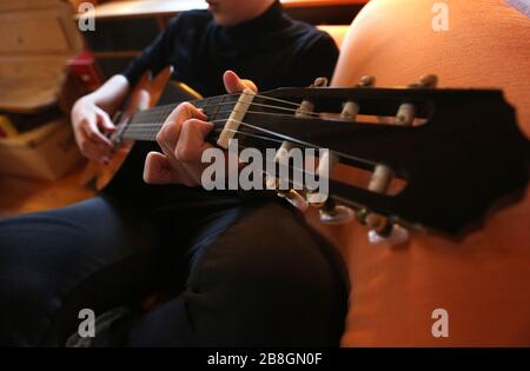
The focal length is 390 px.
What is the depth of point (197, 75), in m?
0.686
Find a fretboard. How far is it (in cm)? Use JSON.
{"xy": [160, 114], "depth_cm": 59.8}
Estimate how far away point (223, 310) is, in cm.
42.4
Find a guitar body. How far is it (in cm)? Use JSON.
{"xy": [132, 106], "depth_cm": 82.8}
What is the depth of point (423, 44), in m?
0.428
